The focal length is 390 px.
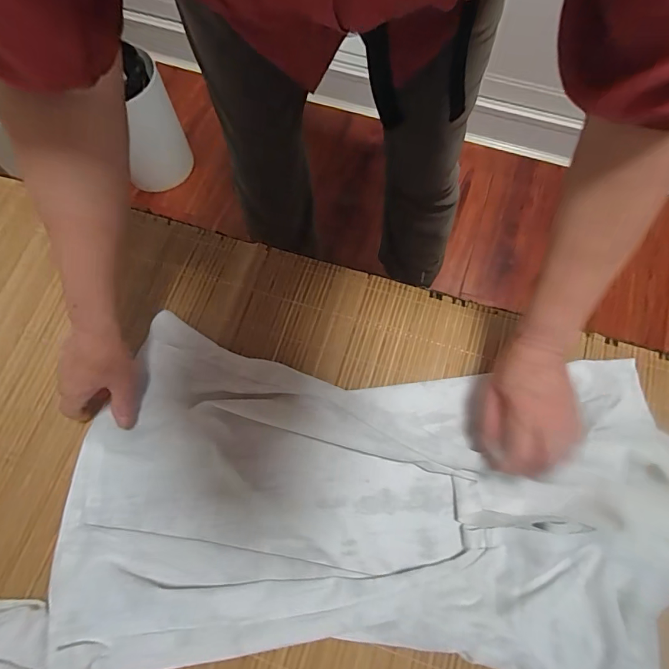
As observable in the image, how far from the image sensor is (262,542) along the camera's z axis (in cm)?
41.6

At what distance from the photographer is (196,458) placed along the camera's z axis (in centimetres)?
46.0

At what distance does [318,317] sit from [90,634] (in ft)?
1.395

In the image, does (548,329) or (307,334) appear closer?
(548,329)

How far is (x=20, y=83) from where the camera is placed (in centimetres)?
26.9

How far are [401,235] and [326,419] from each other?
420 mm

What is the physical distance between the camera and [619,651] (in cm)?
32.7

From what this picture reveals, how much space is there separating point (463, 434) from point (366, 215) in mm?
775

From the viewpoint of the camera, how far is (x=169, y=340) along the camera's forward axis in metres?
0.513

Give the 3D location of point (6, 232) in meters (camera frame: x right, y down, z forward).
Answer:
(-0.471, -0.143, 0.603)

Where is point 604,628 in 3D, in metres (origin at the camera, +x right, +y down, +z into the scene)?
(0.257, 0.279, 0.339)

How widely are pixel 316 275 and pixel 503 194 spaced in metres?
0.774

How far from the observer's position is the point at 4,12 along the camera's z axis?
22.7 centimetres

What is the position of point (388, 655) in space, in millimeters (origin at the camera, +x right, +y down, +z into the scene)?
(57, 331, 375)

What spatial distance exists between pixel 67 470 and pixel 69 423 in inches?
2.27

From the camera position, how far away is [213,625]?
391 mm

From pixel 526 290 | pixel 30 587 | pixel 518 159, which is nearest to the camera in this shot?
pixel 30 587

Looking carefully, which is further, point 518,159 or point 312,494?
point 518,159

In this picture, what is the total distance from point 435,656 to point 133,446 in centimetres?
41.1

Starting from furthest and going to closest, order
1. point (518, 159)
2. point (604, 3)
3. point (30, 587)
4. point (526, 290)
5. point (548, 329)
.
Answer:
point (518, 159) → point (526, 290) → point (30, 587) → point (548, 329) → point (604, 3)

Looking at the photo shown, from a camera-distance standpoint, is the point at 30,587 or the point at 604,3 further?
the point at 30,587

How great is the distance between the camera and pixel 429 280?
0.849 m

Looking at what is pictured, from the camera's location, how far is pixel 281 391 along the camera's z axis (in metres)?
0.482
